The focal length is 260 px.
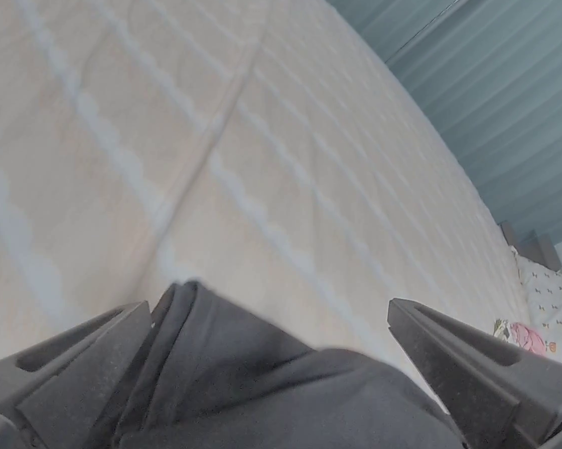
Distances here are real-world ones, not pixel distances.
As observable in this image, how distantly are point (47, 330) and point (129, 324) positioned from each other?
5.9 cm

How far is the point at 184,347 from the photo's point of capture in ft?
0.431

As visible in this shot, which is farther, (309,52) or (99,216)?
(309,52)

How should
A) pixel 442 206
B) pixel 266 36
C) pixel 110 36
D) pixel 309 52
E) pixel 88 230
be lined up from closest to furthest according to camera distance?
pixel 88 230 < pixel 110 36 < pixel 266 36 < pixel 309 52 < pixel 442 206

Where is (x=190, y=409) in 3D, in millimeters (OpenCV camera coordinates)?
(-45, 99, 120)

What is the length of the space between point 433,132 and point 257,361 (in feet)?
3.560

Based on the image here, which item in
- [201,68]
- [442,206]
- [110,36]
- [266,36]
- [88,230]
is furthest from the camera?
[442,206]

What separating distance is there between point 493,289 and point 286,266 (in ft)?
2.459

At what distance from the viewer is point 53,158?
11.8cm

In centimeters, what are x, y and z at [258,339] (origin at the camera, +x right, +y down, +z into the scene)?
(-1.4, 7.2, 16.0)

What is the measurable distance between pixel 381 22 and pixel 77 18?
154.5cm

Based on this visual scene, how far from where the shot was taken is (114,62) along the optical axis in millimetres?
165

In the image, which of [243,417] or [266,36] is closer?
[243,417]

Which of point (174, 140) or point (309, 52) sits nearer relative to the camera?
point (174, 140)

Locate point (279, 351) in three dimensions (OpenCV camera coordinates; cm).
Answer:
(-0.1, 8.3, 16.6)

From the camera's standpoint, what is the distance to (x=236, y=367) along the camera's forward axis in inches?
5.73

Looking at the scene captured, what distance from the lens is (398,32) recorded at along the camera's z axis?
3.676 feet

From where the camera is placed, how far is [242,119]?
234 millimetres

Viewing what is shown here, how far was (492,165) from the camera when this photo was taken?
1293mm

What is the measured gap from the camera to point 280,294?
0.193 meters

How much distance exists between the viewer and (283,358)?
6.56 inches

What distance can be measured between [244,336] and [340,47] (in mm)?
732

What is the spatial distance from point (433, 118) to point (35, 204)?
66.32 inches
